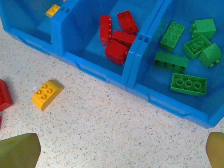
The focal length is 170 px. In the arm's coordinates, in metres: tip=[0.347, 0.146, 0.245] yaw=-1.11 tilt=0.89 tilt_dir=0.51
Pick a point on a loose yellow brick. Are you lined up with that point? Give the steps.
Loose yellow brick: pixel (47, 94)
Going straight down, the gripper lands at: (131, 150)
Gap right in the picture: about -0.165 m
Gap up in the picture: about 0.106 m
Picture right, in the arm's axes = (cos(yaw), sin(yaw)) = (cos(-1.11), sin(-1.11)) = (0.445, -0.896)
Picture up, in the arm's axes = (-sin(yaw), cos(yaw)) = (0.896, 0.445)
Move = gap right * picture right + gap up * picture up = -0.165 * (0.445, -0.896) + 0.106 * (0.896, 0.445) = (0.022, 0.195) m
Target = tip + move = (0.347, 0.146) + (0.022, 0.195) = (0.369, 0.341) m
Distance to move = sqrt(0.022^2 + 0.195^2) = 0.196 m
Lined up (within 0.02 m)? 0.196 >= 0.02, so no
